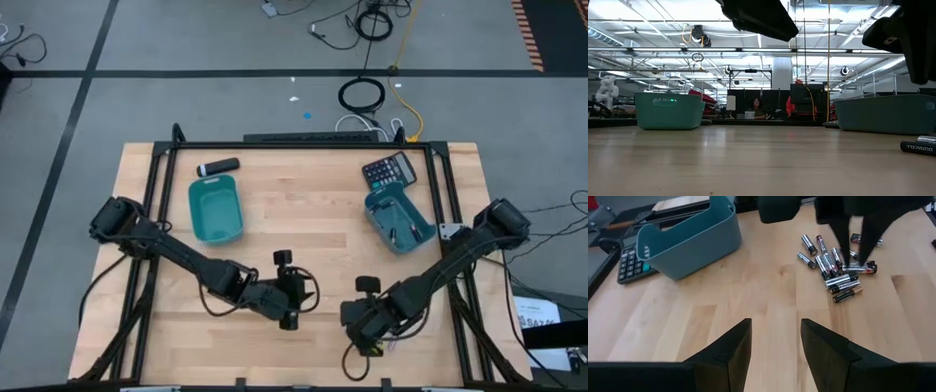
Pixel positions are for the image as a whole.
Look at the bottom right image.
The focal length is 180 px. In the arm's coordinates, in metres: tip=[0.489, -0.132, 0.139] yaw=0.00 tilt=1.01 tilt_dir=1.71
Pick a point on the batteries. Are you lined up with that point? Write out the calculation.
Batteries: at (838, 264)
Spot straight below the gripper: (798, 377)
Gap right in the picture ≈ 0.087 m
Gap up in the picture ≈ 0.162 m
Picture right, in the arm's axes = (cos(yaw), sin(yaw)) = (cos(0.00), sin(0.00)) = (1.000, 0.000)
Picture up, in the arm's axes = (-sin(yaw), cos(yaw)) = (0.000, 1.000)
Move = gap right × picture right + gap up × picture up = 0.087 × (1.000, 0.000) + 0.162 × (0.000, 1.000) = (0.087, 0.162) m
New position = tip + move = (0.489, -0.132) + (0.087, 0.162) = (0.576, 0.030) m
Distance to move = √(0.087² + 0.162²) = 0.184 m
Lined up (within 0.02 m)? 0.184 ≥ 0.02, so no
